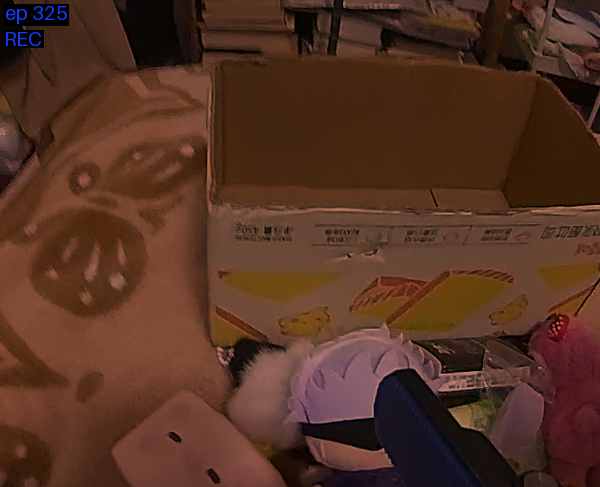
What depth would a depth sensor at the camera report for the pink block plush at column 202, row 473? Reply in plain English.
It's about 8.2 in away.

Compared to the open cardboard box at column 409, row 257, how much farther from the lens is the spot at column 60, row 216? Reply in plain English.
4.9 in behind.

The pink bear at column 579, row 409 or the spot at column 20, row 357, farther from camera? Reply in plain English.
The spot at column 20, row 357 is more distant.

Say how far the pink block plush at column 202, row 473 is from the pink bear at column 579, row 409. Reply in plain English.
Looks like 8.1 in.

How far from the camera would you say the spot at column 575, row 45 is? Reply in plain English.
That's 35.1 in.

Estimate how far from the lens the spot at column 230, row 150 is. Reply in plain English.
It's about 14.4 in away.

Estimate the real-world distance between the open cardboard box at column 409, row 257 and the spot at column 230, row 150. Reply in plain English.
Looks like 6.7 in.

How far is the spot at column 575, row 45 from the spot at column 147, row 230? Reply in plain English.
It comes to 36.8 in.

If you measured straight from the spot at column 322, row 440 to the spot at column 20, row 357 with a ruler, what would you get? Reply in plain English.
About 7.9 in.

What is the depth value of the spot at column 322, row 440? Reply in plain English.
I'd estimate 9.0 in.

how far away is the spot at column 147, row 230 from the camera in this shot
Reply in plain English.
14.8 in.

